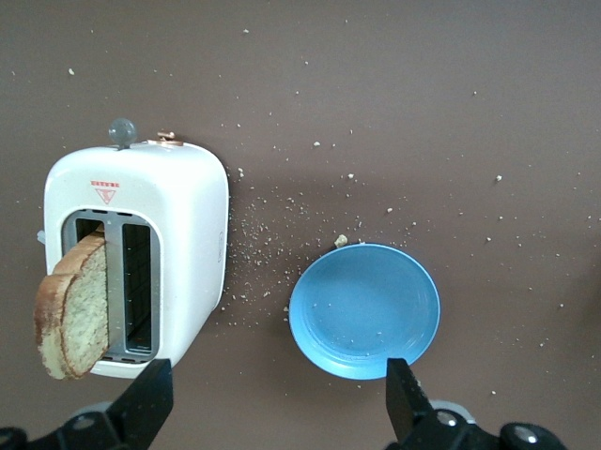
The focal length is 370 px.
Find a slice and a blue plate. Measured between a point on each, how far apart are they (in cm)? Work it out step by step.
Slice: pixel (71, 305), depth ≈ 27.4 cm
Blue plate: pixel (366, 304), depth ≈ 49.1 cm
Gap in the image plane ≈ 26.5 cm
Depth gap = 49.1 - 27.4 = 21.7 cm
Total distance = sqrt(gap in the image plane^2 + depth gap^2) = sqrt(26.5^2 + 21.7^2) = 34.3 cm
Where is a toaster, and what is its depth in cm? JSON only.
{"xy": [157, 196], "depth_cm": 30.2}
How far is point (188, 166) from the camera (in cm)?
34.8
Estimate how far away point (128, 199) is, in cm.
30.3
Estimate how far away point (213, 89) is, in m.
0.431
